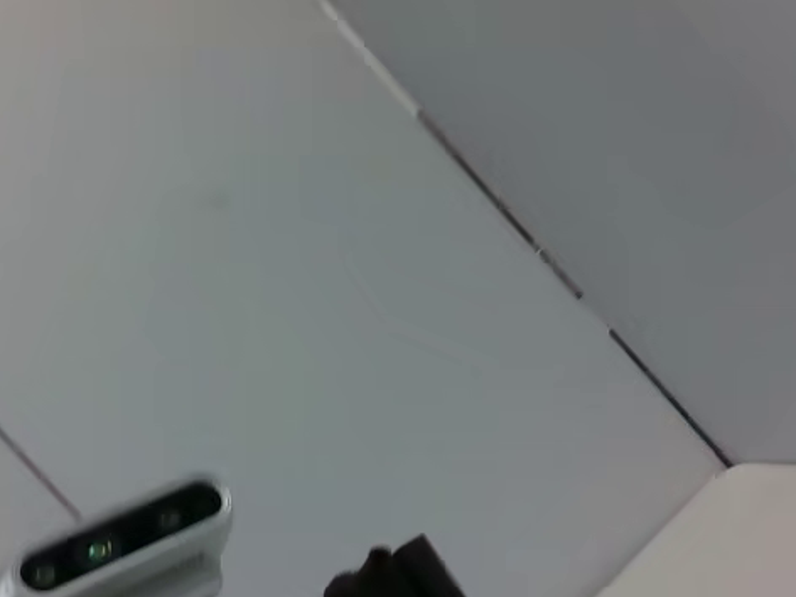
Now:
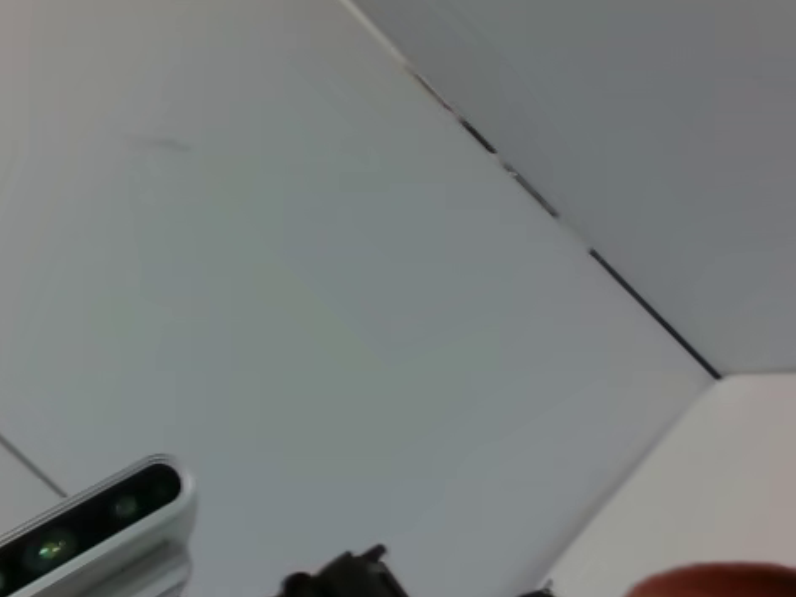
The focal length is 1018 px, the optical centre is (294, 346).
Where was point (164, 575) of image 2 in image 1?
[198, 586]
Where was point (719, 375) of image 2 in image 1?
[730, 462]
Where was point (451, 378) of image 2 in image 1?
[468, 442]
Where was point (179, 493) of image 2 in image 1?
[219, 509]
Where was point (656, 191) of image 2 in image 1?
[679, 278]
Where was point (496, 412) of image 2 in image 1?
[510, 479]
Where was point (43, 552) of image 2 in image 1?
[92, 551]
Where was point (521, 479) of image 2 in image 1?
[531, 548]
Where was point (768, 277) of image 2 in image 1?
[781, 368]
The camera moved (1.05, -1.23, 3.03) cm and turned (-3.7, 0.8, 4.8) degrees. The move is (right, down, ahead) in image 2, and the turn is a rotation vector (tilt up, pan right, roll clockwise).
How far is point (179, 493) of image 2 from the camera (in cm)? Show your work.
Match in image 1: (219, 509)
Lens distortion: small
With the camera's turn undone = (219, 509) rotated by (3.7, -0.8, -4.8) degrees = (216, 449)
Shift in y = 449 - 493 = -44 px
Pixels from centre = 449 - 346 = 103 px
Depth = (focal length * move down - pixels from centre * move ahead) / shift = (1018 * (-1.23) - 103 * 3.03) / (-44) = (-1252.14 - 312.09) / (-44) = -1564.23 / (-44) = 35.6 cm
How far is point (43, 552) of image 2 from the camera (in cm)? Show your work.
Match in image 1: (92, 551)
Lens distortion: small
With the camera's turn undone = (92, 551) rotated by (3.7, -0.8, -4.8) degrees = (95, 500)
Shift in x = 95 - 43 = 52 px
Pixels from centre = 95 - 294 = -199 px
Depth = (focal length * move right - pixels from centre * move ahead) / shift = (1018 * 1.05 - (-199) * 3.03) / 52 = (1068.9 - (-602.97)) / 52 = 1671.87 / 52 = 32.2 cm
